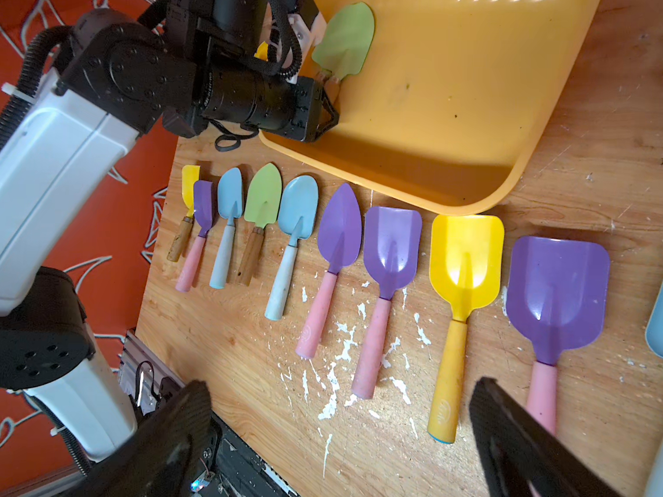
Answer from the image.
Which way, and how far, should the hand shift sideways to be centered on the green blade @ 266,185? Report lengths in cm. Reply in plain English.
Measured sideways from the fingers, the position of the green blade @ 266,185 is 13.0 centimetres to the left.
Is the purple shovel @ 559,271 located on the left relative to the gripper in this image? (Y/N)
N.
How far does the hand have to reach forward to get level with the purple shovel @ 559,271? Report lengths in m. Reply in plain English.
Looking down the gripper's axis, the fingertips are behind the purple shovel @ 559,271 by 0.152 metres.
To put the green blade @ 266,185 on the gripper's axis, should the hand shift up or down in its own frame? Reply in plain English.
In the gripper's frame, the vertical direction toward the green blade @ 266,185 is down.
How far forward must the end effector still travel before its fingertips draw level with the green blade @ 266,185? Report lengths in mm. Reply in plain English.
The approach-axis offset between the TCP and the green blade @ 266,185 is 414 millimetres.
